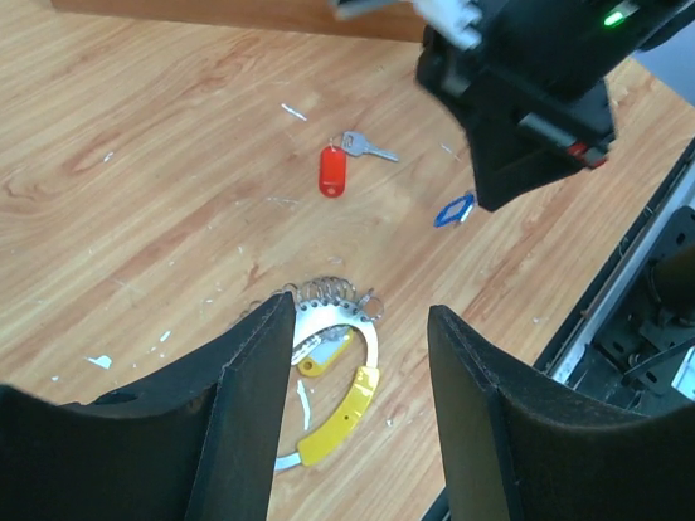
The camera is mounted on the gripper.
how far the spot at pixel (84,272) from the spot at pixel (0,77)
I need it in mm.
Around 185 millimetres
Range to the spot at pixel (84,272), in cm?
Around 34.9 centimetres
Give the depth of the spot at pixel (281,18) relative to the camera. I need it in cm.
Around 45.4 centimetres
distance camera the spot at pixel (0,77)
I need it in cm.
Around 39.2 centimetres
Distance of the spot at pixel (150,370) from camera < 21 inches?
Yep
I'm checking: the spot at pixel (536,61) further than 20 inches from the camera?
Nope
